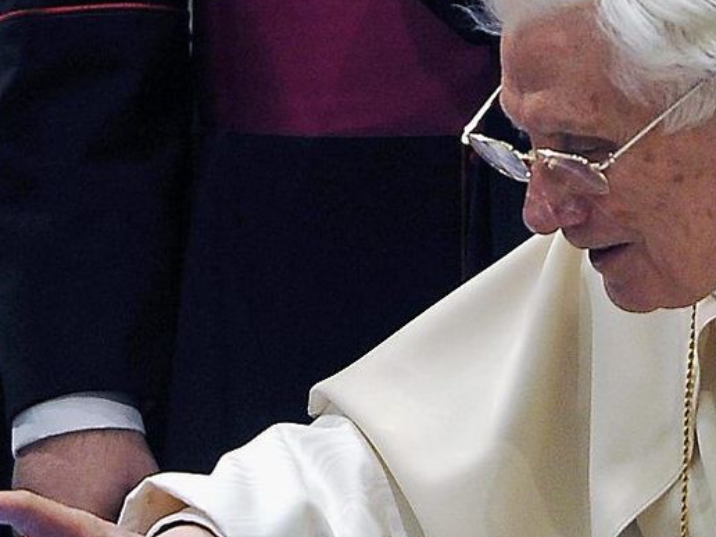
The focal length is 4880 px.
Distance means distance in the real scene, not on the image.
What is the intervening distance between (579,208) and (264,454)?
0.76 meters

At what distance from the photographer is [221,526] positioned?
18.9ft

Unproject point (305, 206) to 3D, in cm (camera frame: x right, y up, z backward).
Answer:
(-8, 10, -792)

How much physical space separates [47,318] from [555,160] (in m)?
2.43

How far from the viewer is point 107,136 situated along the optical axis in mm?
7949

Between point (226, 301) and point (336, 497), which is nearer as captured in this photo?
point (336, 497)

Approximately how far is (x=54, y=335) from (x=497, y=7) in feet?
7.22

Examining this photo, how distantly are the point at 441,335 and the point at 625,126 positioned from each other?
118 centimetres

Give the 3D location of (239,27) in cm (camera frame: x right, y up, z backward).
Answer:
(-19, 39, -799)

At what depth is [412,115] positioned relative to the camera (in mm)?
7766

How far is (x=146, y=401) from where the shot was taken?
801cm

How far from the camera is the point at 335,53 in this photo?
7.83 metres

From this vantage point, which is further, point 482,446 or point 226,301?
point 226,301

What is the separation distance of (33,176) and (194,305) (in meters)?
0.34

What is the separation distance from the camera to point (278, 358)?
7987mm

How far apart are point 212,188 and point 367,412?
1.53 metres

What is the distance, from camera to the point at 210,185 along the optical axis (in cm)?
797

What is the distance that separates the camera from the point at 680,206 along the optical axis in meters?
5.68

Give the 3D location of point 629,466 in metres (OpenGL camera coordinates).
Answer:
(0.35, -0.26, -6.31)

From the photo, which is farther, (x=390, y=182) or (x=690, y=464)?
(x=390, y=182)

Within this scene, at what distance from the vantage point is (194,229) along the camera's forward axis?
8.03m
